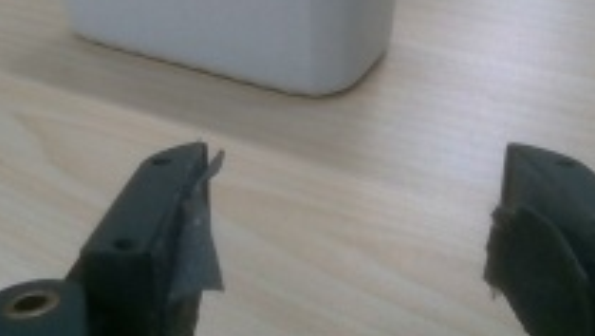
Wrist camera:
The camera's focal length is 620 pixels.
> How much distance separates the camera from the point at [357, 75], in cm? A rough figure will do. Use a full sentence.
The point at [357, 75] lies at roughly 24 centimeters from the camera.
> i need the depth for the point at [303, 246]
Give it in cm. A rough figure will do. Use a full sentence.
The point at [303, 246] appears at a camera distance of 18 centimeters.
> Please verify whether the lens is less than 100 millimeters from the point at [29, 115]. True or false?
false
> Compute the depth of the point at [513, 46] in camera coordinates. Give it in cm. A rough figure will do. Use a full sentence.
The range from the camera to the point at [513, 46] is 27 centimeters.
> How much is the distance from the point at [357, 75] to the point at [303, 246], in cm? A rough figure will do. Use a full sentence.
The real-world distance between the point at [357, 75] and the point at [303, 246] is approximately 9 centimeters.
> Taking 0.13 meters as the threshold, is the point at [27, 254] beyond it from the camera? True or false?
true
